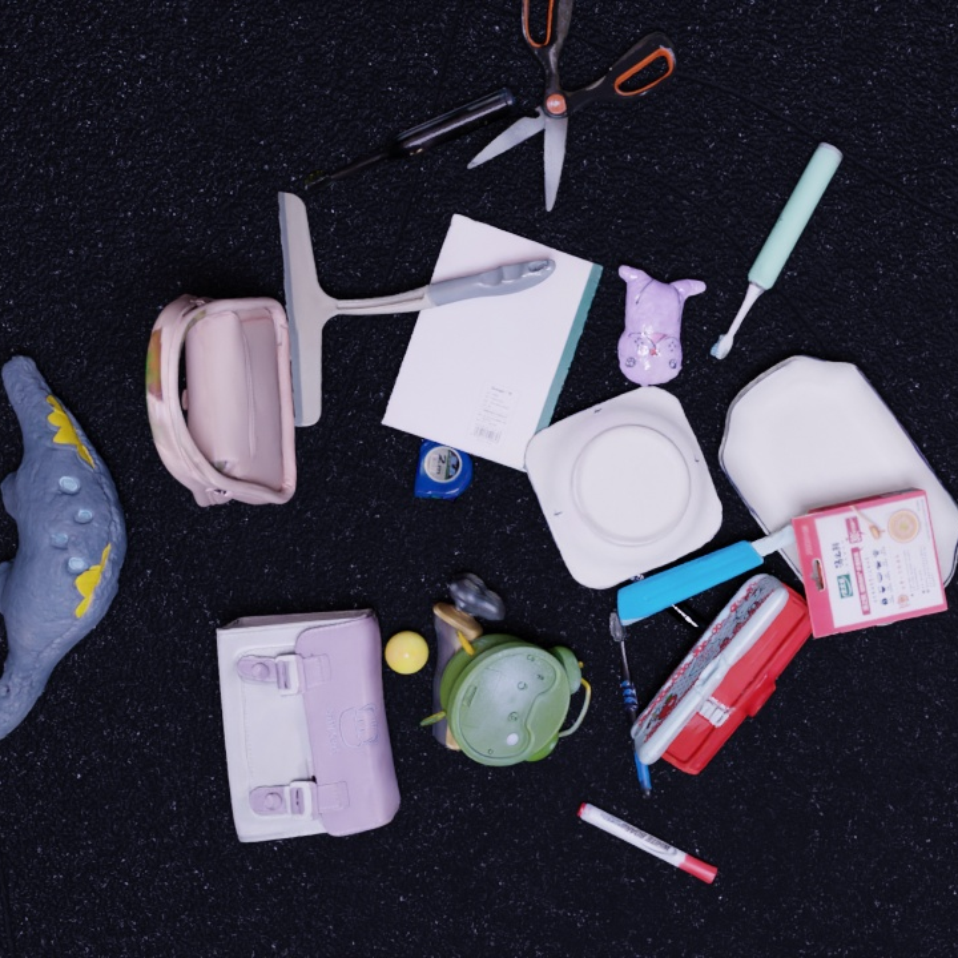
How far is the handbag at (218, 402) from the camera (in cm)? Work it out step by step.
Edge pixels: (220, 299), (220, 504)
Physical span across the line of sight ≈ 17.5 cm
Span in pixels = 504 − 299 = 205 px
Focal length ≈ 1220 px
Depth = focal length × physical span ÷ span in pixels = 1220 × 17.5 ÷ 205 = 104.1 cm
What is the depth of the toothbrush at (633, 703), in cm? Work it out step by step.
Edge pixels: (614, 611), (648, 795)
Physical span across the line of sight ≈ 18.0 cm
Span in pixels = √((648 − 614)² + (795 − 611)²) = 187 px
Depth = focal length × physical span ÷ span in pixels = 1220 × 18.0 ÷ 187 = 117.4 cm
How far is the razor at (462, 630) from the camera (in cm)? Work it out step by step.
Edge pixels: (487, 584), (433, 735)
Physical span across the line of sight ≈ 15.1 cm
Span in pixels = √((487 − 433)² + (735 − 584)²) = 160 px
Depth = focal length × physical span ÷ span in pixels = 1220 × 15.1 ÷ 160 = 115.1 cm
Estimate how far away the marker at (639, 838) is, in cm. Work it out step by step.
Edge pixels: (578, 808), (716, 877)
Physical span across the line of sight ≈ 14.9 cm
Span in pixels = √((716 − 578)² + (877 − 808)²) = 154 px
Depth = focal length × physical span ÷ span in pixels = 1220 × 14.9 ÷ 154 = 118.0 cm
